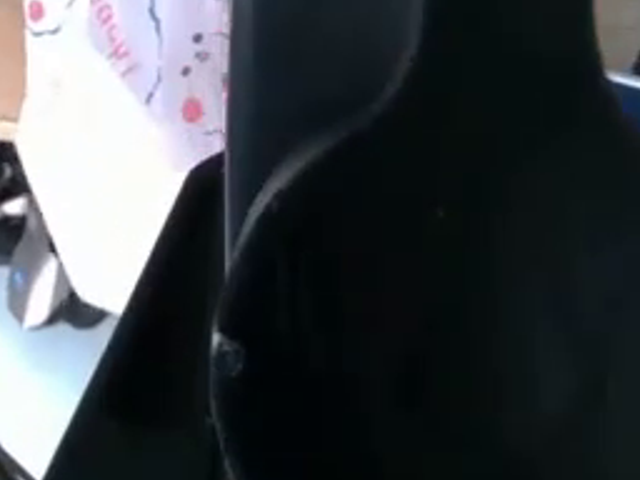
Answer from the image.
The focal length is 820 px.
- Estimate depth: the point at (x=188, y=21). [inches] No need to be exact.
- Maybe 19 inches.
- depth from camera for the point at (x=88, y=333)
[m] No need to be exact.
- Roughly 2.08 metres from the viewpoint.
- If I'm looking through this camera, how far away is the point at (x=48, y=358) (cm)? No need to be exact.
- I'd say 224 centimetres.
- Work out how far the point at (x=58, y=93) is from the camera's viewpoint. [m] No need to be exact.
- It's roughly 0.43 metres from the lens.
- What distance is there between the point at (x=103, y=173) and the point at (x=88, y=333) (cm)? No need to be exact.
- approx 171 centimetres
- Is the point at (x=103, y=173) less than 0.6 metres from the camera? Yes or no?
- yes
